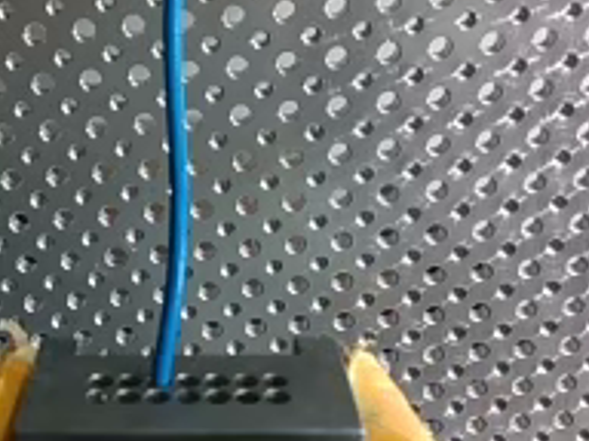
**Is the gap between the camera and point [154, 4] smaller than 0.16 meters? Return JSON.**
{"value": false}

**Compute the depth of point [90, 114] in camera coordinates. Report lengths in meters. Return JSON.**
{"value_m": 0.378}

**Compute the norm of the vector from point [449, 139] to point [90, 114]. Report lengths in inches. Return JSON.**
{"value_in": 5.9}

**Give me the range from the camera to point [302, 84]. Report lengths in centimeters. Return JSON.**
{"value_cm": 38.2}

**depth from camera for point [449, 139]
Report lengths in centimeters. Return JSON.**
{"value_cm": 39.7}

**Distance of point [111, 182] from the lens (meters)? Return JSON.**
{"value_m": 0.390}

